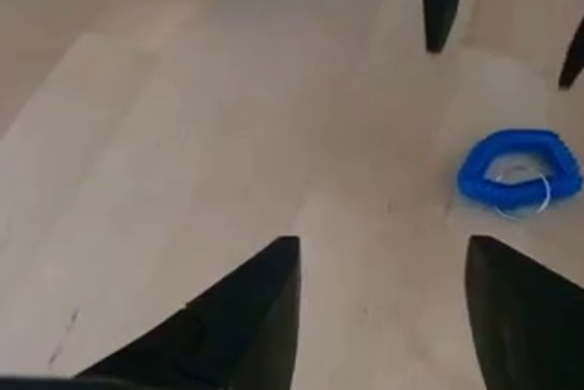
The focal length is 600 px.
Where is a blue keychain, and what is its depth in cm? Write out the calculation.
Position in the image: (557, 184)
Opposite edges: (458, 177), (574, 160)
Size in the image = sqrt((574 - 458)^2 + (177 - 160)^2) = 117 px
True size: about 5.2 cm
Distance = focal length * true size / size in the image = 600 * 5.2 / 117 = 26.7 cm
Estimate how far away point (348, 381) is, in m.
0.21
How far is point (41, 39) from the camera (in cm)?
30.2
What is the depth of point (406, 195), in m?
0.26
